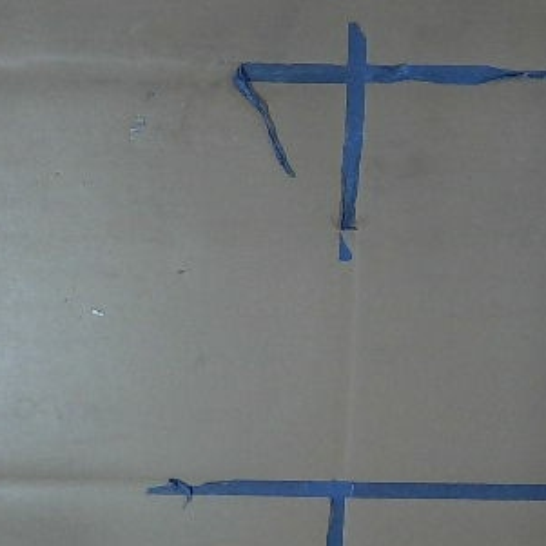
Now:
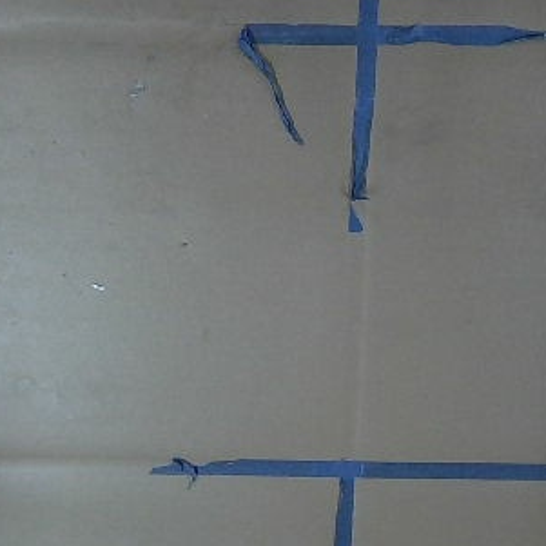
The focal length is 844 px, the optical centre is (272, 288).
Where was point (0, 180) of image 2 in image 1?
[5, 210]
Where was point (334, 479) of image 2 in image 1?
[325, 499]
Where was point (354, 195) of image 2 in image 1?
[344, 225]
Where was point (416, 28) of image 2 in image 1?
[402, 67]
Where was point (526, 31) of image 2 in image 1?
[507, 71]
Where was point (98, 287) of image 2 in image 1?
[98, 312]
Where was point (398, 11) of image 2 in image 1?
[385, 52]
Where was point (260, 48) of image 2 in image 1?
[254, 85]
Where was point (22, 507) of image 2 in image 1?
[22, 526]
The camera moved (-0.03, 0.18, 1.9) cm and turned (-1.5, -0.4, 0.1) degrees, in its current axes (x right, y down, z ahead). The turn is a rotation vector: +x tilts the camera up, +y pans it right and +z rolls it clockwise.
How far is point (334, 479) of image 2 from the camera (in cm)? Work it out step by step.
Same point in image 1: (325, 499)
Lens distortion: small
With the camera's turn undone = (325, 499) rotated by (1.5, 0.4, -0.1) degrees = (331, 476)
Parallax in x = 331 − 334 = -3 px, too small to triangulate
Depth ≈ 49.0 cm
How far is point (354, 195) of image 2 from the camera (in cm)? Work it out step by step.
Same point in image 1: (344, 225)
Lens distortion: small
With the camera's turn undone = (344, 225) rotated by (1.5, 0.4, -0.1) degrees = (350, 203)
Parallax in y = 203 − 195 = 8 px, too small to triangulate
Depth ≈ 45.2 cm
